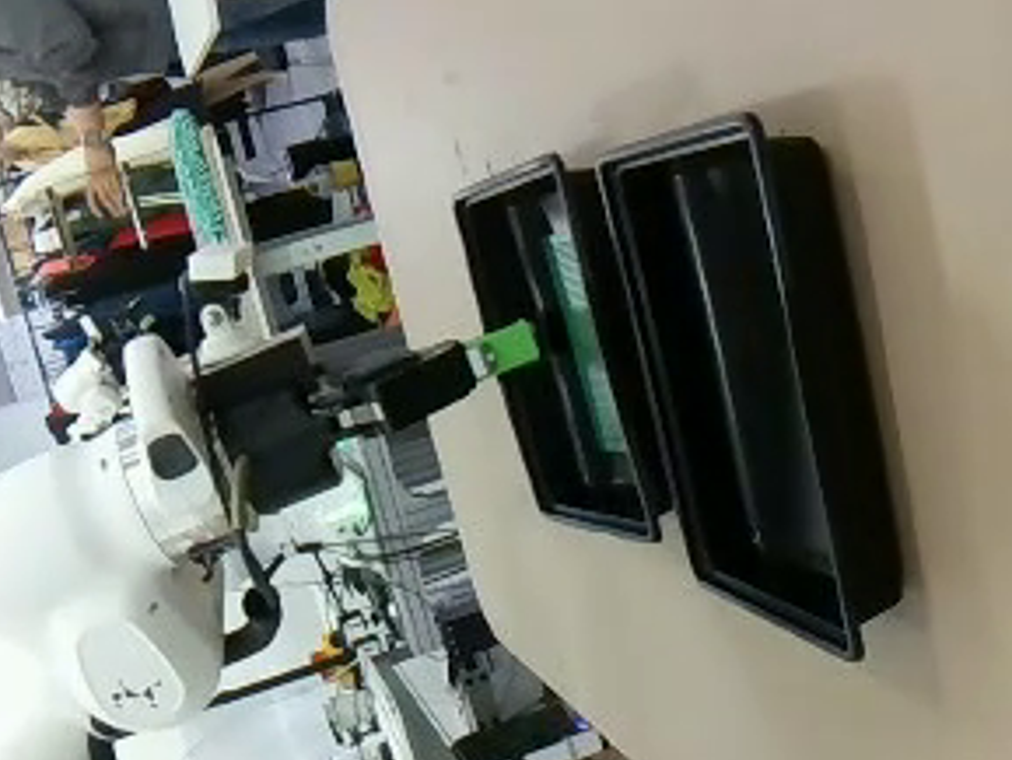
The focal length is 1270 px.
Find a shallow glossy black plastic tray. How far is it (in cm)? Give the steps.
Location: (551, 208)
Opposite edges: (520, 168), (610, 531)
Apparent size = √((610 - 520)² + (531 - 168)²) = 374 px
Actual size ≈ 19.3 cm
Distance = focal length × actual size / apparent size = 1270 × 19.3 / 374 = 65.5 cm
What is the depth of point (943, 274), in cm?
36.3
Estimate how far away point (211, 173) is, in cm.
236.5
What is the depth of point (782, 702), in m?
0.586
